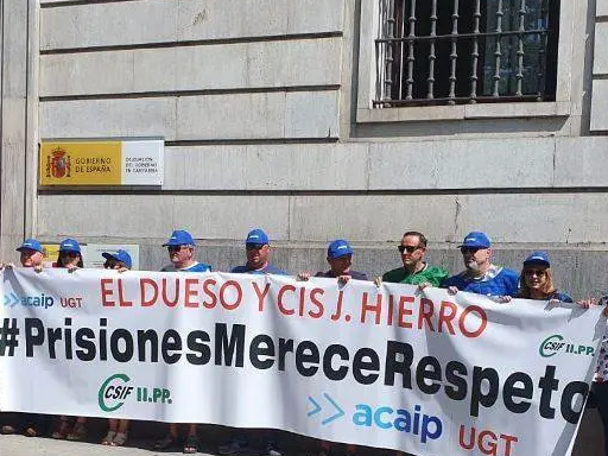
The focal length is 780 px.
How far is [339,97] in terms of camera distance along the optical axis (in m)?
7.88

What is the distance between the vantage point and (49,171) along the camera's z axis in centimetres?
918

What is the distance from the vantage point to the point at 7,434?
7.48 meters

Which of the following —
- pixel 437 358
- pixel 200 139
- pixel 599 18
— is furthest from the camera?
pixel 200 139

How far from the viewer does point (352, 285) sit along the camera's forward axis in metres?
6.16

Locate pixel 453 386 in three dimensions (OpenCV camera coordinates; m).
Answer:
(1.12, 1.19, 5.77)

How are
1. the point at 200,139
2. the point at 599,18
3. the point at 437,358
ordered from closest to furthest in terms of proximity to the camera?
the point at 437,358
the point at 599,18
the point at 200,139

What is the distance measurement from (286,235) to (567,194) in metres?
2.80

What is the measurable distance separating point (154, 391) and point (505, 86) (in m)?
4.38

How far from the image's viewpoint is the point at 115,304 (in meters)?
6.98

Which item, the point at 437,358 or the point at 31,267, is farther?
the point at 31,267

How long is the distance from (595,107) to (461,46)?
1.58 m

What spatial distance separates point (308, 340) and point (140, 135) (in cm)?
357

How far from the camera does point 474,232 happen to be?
6793 mm

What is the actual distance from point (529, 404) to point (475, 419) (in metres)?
0.43

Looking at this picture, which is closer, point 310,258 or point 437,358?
point 437,358

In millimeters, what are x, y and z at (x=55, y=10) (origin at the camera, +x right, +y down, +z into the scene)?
(-2821, -2480, 9224)

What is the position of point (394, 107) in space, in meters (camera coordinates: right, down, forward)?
(0.92, -1.22, 7.87)

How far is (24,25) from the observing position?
30.3 ft

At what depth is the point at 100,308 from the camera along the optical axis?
23.1 feet

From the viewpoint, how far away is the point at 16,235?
9.19 metres

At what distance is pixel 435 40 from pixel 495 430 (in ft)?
13.3

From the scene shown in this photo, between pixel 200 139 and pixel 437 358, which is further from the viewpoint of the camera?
pixel 200 139
